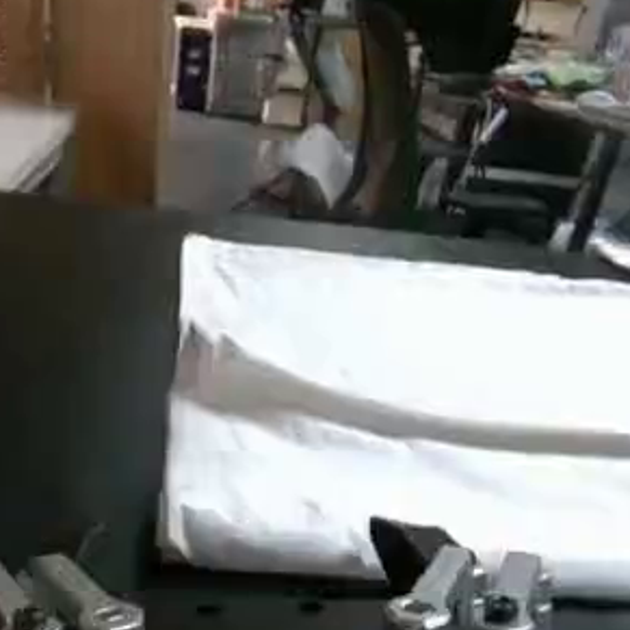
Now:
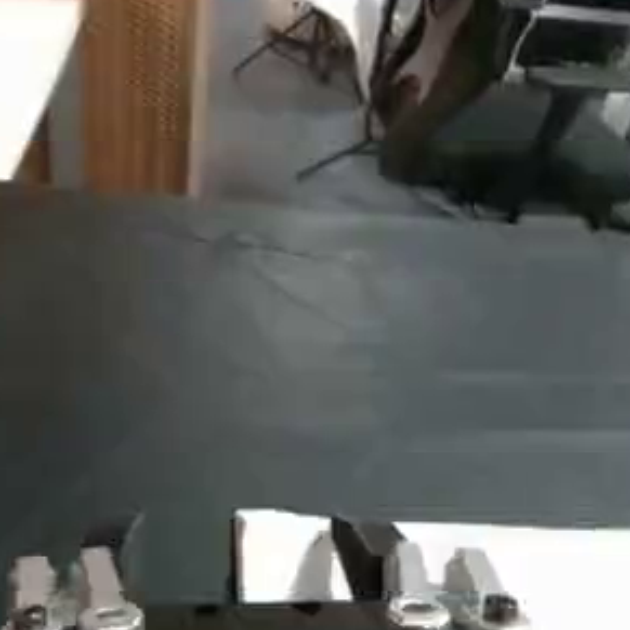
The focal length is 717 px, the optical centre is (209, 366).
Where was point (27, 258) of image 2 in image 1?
[11, 221]
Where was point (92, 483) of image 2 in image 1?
[35, 299]
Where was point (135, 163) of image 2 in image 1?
hidden
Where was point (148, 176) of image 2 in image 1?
hidden
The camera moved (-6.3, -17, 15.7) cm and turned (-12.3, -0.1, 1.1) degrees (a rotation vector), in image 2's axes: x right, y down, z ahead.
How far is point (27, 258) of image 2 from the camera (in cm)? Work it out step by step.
In image 1: (11, 221)
Lens distortion: small
Without the rotation = (11, 221) rotated by (12.3, 0.1, -1.1) degrees = (-6, 55)
Shift in y = 55 - 258 = -203 px
Pixels from centre = 55 - 366 = -311 px
Depth = (focal length · move down - pixels from centre · move ahead) / shift = (717 · (-17) - (-311) · 15.7) / (-203) = (-12189 - (-4882.7)) / (-203) = -7306.3 / (-203) = 36.0 cm
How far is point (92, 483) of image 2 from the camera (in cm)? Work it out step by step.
In image 1: (35, 299)
Lens distortion: small
Without the rotation = (35, 299) rotated by (12.3, 0.1, -1.1) degrees = (26, 142)
Shift in y = 142 - 483 = -341 px
Pixels from centre = 142 - 366 = -224 px
Depth = (focal length · move down - pixels from centre · move ahead) / shift = (717 · (-17) - (-224) · 15.7) / (-341) = (-12189 - (-3516.8)) / (-341) = -8672.2 / (-341) = 25.4 cm
